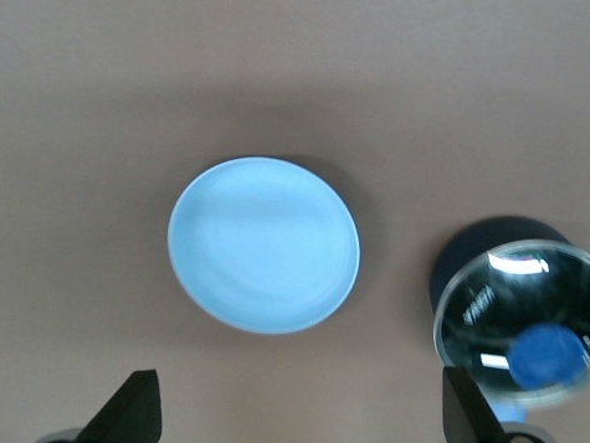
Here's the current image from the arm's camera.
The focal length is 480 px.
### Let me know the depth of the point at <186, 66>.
47.0 cm

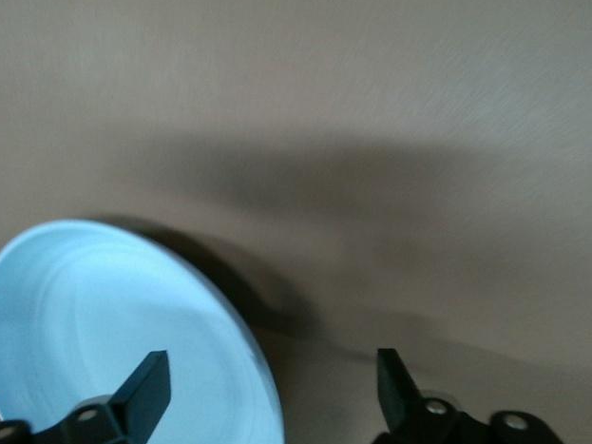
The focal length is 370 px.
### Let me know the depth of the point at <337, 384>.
18.5 cm

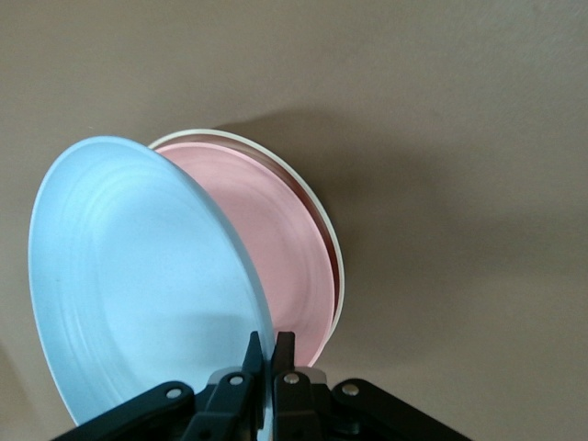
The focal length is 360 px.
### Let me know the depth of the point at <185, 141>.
25.5 cm

